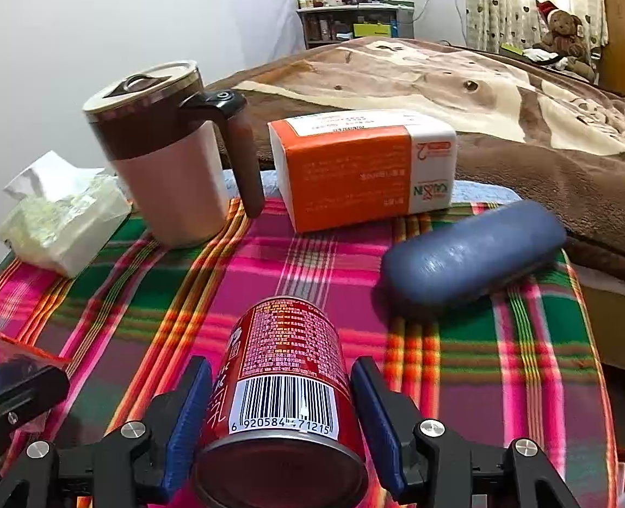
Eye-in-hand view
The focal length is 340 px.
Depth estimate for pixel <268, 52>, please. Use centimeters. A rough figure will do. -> 178
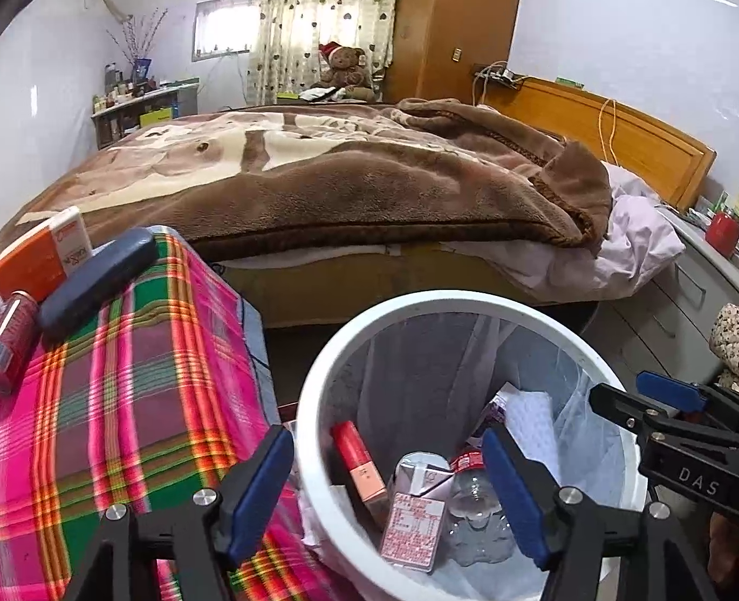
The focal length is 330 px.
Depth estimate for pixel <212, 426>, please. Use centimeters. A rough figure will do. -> 17
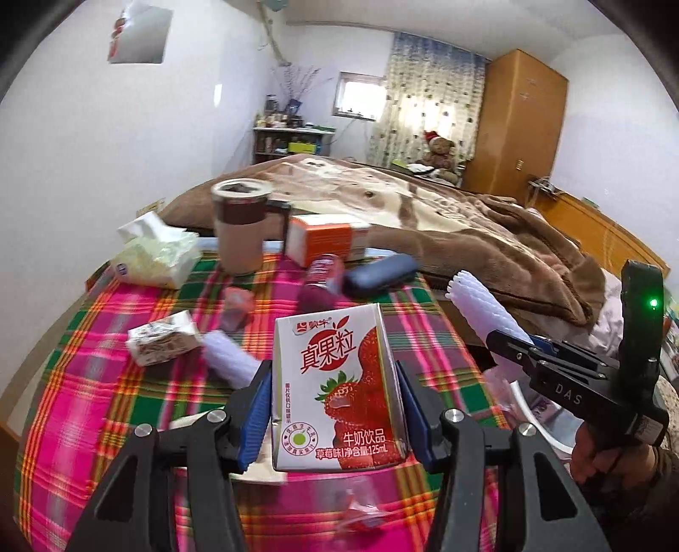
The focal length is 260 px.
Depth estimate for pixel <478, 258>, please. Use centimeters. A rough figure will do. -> 66
